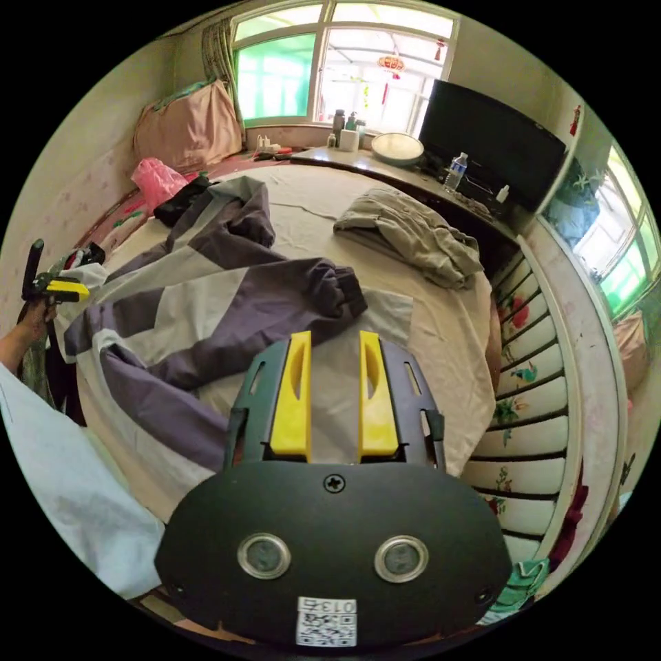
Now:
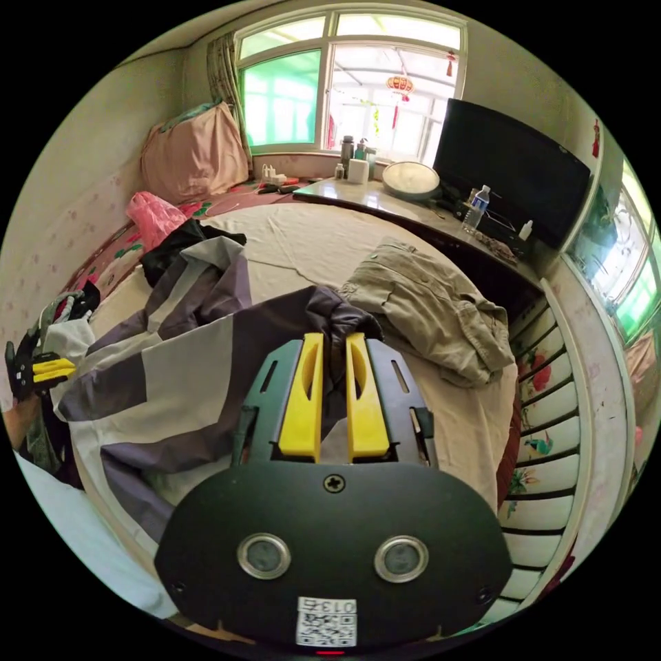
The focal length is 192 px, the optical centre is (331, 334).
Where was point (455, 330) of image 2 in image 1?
[432, 245]
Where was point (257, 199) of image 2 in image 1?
[255, 164]
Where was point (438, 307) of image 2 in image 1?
[417, 228]
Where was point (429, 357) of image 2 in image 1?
[413, 261]
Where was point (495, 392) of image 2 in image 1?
[472, 297]
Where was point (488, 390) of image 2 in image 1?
[466, 294]
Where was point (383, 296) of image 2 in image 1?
[374, 216]
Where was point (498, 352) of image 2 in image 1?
[468, 258]
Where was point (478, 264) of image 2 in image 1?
[457, 218]
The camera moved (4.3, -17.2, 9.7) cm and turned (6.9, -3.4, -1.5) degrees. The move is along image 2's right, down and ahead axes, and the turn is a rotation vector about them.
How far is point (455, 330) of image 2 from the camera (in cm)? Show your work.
Match in image 1: (432, 245)
Lens distortion: too large to triangulate
Estimated depth ≈ 35.8 cm
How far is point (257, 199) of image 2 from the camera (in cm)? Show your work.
Match in image 1: (255, 164)
Lens distortion: too large to triangulate
Estimated depth ≈ 103.7 cm
